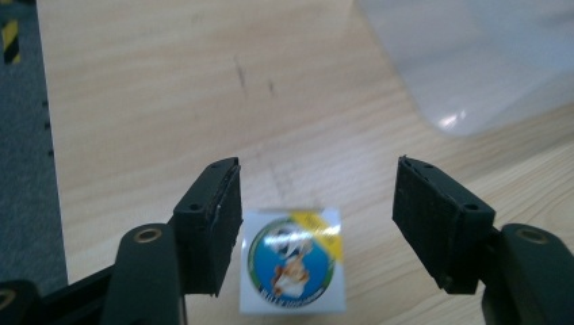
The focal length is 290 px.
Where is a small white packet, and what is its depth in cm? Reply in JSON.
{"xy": [291, 247], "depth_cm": 12.9}
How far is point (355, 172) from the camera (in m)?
0.207
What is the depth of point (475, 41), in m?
0.250
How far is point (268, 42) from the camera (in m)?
0.247
